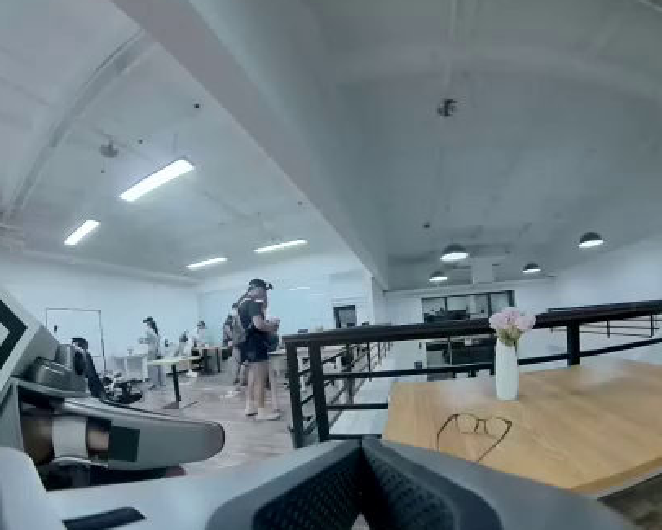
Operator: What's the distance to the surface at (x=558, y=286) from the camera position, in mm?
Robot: 4554mm
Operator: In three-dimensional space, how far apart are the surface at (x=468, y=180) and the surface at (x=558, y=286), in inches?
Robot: 150in
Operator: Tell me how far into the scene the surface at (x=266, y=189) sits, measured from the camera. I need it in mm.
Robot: 4172mm
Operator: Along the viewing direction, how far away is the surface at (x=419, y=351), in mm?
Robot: 6236mm
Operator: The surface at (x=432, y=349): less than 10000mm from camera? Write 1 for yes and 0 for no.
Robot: 1
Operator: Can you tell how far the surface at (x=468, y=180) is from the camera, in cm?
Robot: 369cm
